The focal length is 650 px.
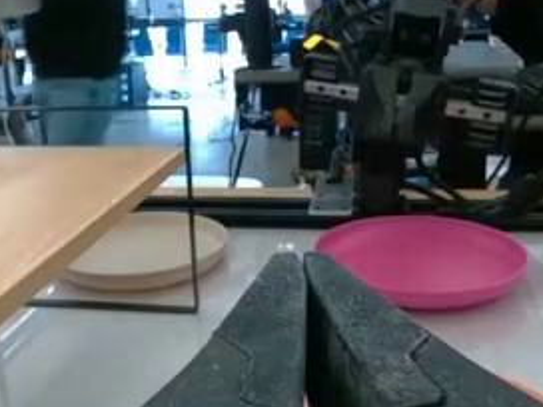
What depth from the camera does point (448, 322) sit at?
54.6cm

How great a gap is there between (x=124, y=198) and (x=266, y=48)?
0.818 meters

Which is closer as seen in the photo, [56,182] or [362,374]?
[362,374]

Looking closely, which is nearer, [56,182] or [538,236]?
[56,182]

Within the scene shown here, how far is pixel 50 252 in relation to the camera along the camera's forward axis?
0.307 metres

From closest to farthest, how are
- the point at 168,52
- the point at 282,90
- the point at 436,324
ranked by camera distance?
the point at 436,324
the point at 282,90
the point at 168,52

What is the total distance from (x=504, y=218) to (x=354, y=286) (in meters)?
0.709

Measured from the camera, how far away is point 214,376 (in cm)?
6.6

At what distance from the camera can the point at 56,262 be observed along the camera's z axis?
30.8cm

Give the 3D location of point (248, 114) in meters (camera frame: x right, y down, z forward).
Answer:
(-0.044, -0.164, 1.185)

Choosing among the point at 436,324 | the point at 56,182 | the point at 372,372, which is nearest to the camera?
the point at 372,372

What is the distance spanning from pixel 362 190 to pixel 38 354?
408mm

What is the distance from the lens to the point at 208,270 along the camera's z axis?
656mm

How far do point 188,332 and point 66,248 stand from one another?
23.8cm

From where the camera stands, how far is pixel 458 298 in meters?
0.549

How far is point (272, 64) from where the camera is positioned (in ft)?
3.847

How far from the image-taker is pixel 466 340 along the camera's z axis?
20.33 inches

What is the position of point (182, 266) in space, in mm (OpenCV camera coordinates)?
(-86, 60, 618)

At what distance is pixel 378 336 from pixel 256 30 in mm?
1122

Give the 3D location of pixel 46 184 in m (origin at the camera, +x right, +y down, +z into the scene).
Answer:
(-0.150, -0.013, 0.423)

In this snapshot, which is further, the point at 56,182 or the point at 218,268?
the point at 218,268

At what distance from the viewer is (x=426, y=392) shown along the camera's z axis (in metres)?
0.064

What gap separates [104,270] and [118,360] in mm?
167
